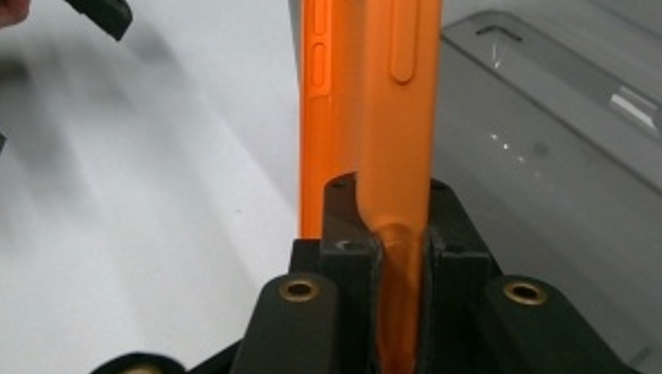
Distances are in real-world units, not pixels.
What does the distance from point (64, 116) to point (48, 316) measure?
4.95 inches

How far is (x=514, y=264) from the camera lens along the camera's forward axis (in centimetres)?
20.6

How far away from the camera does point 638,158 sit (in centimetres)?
24.0

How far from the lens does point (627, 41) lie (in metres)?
0.30

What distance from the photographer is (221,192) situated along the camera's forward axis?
23.8 centimetres

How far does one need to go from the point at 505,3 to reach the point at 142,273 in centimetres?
28.5

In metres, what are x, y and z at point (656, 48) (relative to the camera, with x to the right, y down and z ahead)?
(0.200, -0.085, 0.295)

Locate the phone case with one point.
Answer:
(370, 50)

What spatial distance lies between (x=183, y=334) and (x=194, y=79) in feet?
0.52

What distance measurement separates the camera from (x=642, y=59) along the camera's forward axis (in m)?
0.29

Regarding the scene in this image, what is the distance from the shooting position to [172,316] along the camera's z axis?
199 mm

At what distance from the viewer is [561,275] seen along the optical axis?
20.2cm

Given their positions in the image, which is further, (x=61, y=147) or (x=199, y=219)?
(x=61, y=147)

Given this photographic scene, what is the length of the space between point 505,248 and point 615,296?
45 millimetres

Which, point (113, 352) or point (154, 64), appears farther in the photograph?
point (154, 64)

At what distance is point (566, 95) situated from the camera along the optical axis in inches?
10.66

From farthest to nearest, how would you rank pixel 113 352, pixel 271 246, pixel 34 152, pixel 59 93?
pixel 59 93 > pixel 34 152 > pixel 271 246 > pixel 113 352

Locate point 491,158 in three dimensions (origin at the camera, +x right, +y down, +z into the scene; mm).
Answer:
(81, -14, 243)
